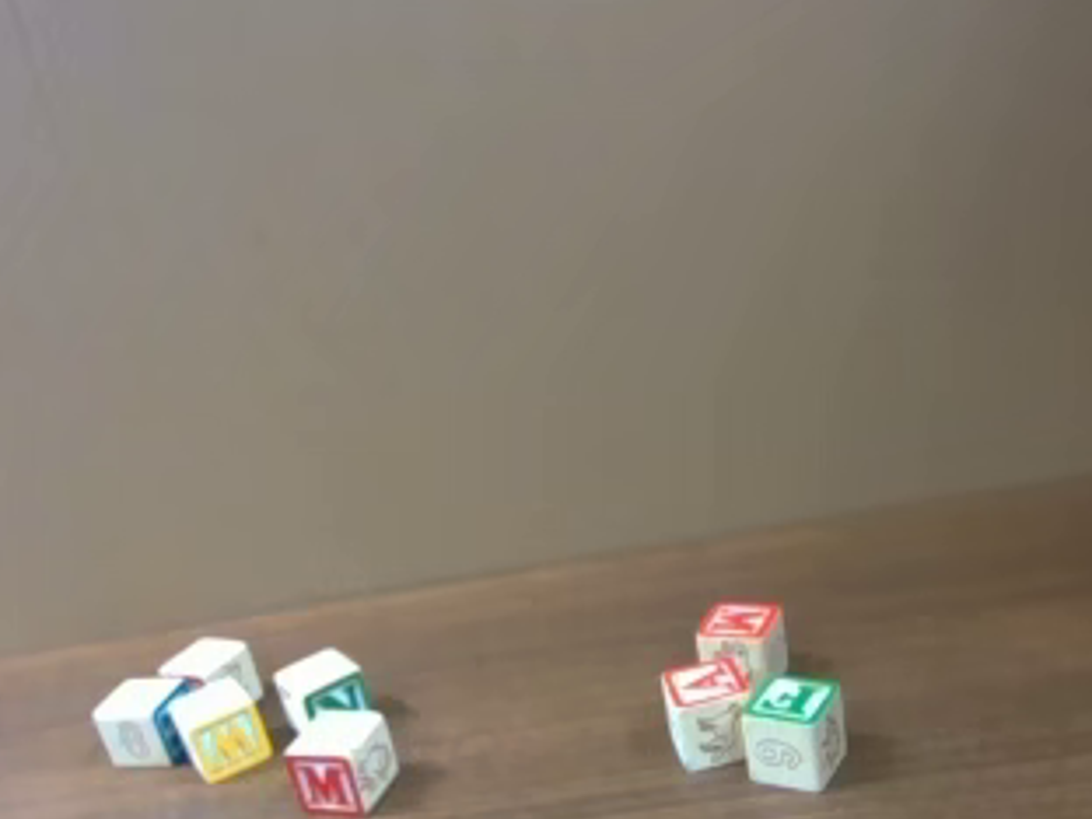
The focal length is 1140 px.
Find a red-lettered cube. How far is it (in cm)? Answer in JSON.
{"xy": [344, 764], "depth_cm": 44.2}
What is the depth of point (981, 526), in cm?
60.6
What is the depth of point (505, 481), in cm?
62.8
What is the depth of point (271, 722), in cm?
52.5
